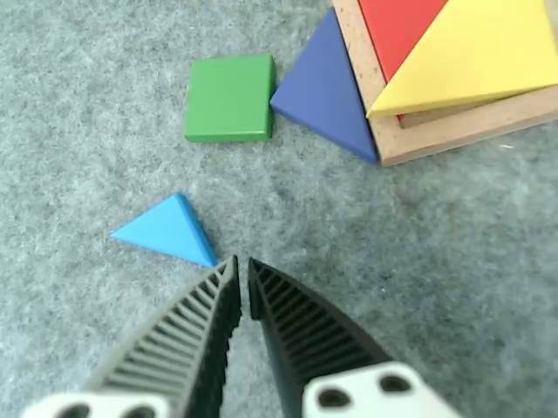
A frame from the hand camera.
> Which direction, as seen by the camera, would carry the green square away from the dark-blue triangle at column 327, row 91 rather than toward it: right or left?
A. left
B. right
A.
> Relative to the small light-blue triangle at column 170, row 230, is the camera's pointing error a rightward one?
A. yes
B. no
A.
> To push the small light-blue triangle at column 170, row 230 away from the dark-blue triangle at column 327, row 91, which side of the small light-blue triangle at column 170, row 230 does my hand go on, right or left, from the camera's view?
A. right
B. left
A.
